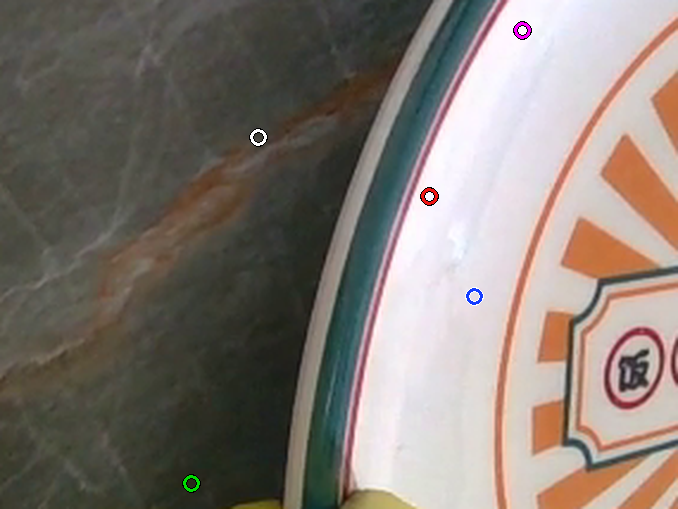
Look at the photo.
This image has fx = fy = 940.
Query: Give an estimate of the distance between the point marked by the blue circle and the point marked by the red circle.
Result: 0.016m.
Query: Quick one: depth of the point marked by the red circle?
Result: 0.100m.
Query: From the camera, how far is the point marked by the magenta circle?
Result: 0.103m.
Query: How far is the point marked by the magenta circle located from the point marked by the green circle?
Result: 0.062m.
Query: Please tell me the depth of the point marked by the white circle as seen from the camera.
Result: 0.100m.
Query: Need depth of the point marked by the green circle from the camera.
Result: 0.104m.
